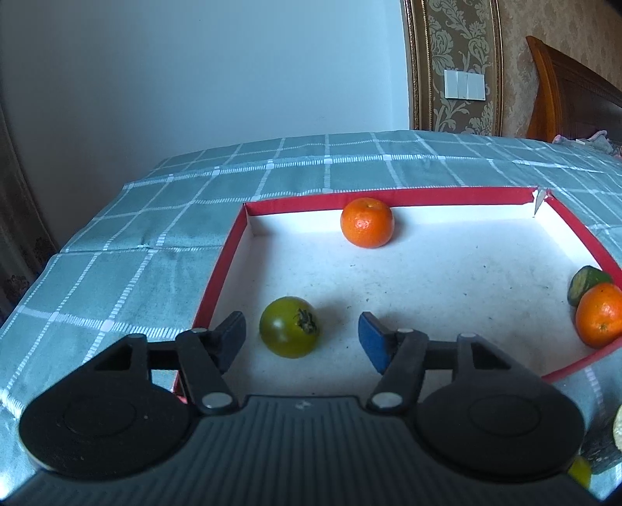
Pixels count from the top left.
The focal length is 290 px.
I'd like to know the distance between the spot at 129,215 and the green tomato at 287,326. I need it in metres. Close to 0.347 metres.
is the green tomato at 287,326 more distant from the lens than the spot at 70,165 No.
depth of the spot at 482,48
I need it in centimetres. It's 62.0 centimetres away.
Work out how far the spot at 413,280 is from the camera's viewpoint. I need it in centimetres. The camera is 20.1 centimetres from the spot at 413,280.
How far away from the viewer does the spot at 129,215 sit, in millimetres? 371 millimetres or so.
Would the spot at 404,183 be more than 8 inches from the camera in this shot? Yes.
